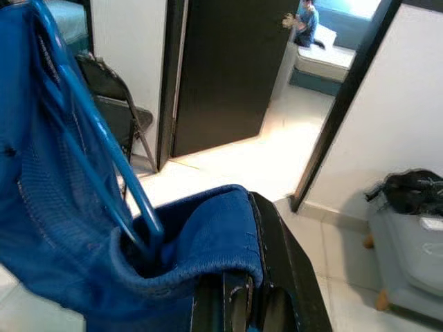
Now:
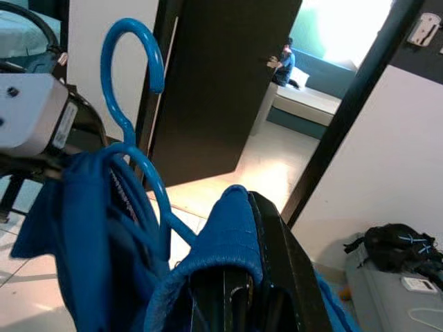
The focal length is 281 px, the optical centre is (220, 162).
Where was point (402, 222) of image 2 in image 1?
[424, 167]
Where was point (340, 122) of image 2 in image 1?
[354, 75]
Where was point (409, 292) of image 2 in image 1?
[427, 231]
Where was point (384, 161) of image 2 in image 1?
[401, 107]
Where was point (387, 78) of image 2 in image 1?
[400, 20]
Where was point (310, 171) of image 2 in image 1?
[328, 125]
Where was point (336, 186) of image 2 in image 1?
[353, 137]
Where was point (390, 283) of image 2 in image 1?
[408, 224]
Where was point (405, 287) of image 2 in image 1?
[423, 226]
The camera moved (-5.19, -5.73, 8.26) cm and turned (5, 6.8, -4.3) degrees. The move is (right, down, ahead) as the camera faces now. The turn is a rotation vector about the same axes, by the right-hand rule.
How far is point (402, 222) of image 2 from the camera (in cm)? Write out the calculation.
Same point in image 1: (424, 167)
Lens distortion: small
With the camera's turn undone = (424, 167) rotated by (-5, -6.8, 4.3) degrees = (376, 203)
Shift in x = 376 - 402 = -26 px
Pixels from centre = 376 - 220 = 156 px
Depth = (focal length * move right - pixels from centre * move ahead) / shift = (281 * (-5.19) - 156 * 8.26) / (-26) = (-1458.39 - 1288.56) / (-26) = -2746.95 / (-26) = 105.7 cm
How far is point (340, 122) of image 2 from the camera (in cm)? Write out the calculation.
Same point in image 1: (354, 75)
Lens distortion: small
With the camera's turn undone = (354, 75) rotated by (-5, -6.8, 4.3) degrees = (318, 113)
Shift in x = 318 - 340 = -22 px
Pixels from centre = 318 - 220 = 98 px
Depth = (focal length * move right - pixels from centre * move ahead) / shift = (281 * (-5.19) - 98 * 8.26) / (-22) = (-1458.39 - 809.48) / (-22) = -2267.87 / (-22) = 103.1 cm
